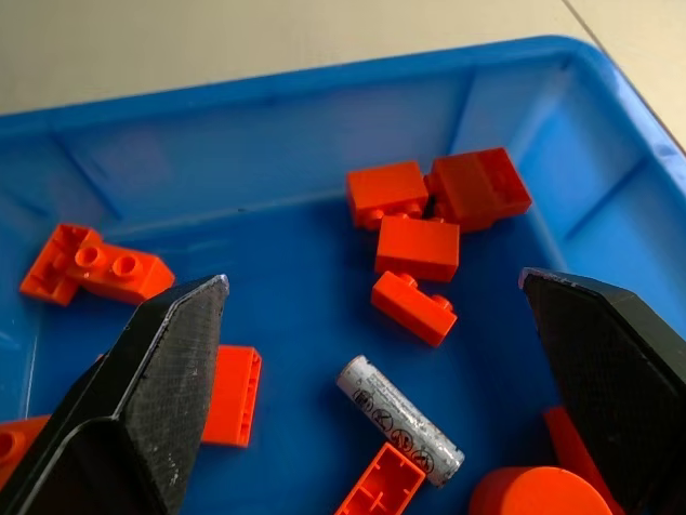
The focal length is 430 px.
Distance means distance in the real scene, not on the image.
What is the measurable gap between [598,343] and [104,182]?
0.17 m

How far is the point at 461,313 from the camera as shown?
17.3 cm

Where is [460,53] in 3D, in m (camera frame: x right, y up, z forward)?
(0.044, 0.076, 0.158)

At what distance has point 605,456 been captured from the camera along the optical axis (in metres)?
0.07

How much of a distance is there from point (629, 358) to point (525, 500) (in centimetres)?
7.3

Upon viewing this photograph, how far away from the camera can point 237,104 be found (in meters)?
0.15

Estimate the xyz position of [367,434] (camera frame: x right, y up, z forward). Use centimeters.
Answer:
(0.9, -6.3, 15.2)

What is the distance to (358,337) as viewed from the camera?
0.17 meters

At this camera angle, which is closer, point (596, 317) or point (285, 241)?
point (596, 317)

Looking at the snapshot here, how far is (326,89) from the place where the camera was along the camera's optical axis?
0.497 ft

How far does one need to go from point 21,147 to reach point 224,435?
120 mm

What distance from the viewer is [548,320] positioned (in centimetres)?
9.1

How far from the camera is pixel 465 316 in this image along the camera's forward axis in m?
0.17

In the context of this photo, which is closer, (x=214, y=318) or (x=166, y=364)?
(x=166, y=364)

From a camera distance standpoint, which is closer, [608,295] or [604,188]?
[608,295]

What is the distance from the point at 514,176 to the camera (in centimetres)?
18.2

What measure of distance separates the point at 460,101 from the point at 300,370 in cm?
12.4
